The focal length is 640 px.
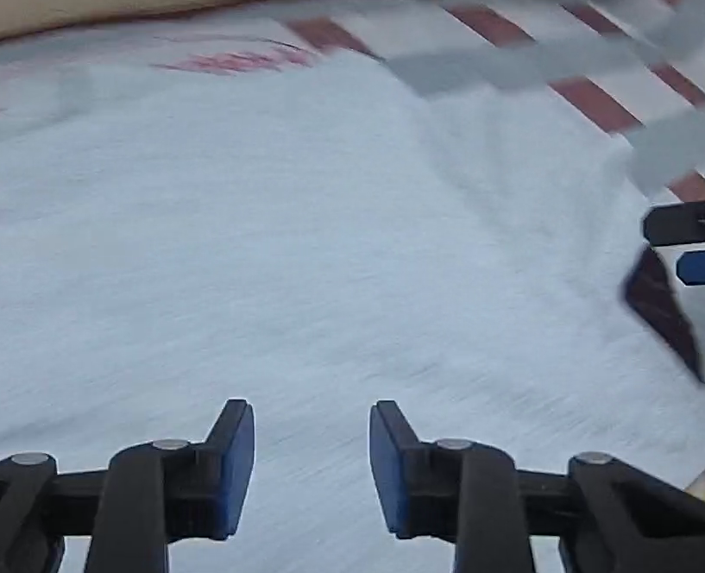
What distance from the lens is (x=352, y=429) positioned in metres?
0.237

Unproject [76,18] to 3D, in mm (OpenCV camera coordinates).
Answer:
(-179, -177, 373)

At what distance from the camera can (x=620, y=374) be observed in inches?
11.02

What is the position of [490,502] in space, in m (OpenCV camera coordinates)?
(0.019, 0.030, 0.085)

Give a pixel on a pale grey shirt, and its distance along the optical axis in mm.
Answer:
[143, 249], 267 mm

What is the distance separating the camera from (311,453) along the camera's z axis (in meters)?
0.227

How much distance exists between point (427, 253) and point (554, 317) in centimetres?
6.8

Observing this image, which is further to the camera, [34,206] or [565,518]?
[34,206]

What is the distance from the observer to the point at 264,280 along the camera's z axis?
27.4 centimetres

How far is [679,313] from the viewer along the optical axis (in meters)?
0.324

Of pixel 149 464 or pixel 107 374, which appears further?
pixel 107 374

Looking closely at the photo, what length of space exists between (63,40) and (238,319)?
23.0 centimetres

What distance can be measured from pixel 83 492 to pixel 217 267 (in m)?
0.188

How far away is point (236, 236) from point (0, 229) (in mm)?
106

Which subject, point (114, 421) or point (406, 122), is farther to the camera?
point (406, 122)

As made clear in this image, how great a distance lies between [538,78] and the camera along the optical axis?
47.2 cm

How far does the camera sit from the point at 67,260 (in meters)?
0.254

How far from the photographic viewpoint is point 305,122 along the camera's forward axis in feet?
1.141
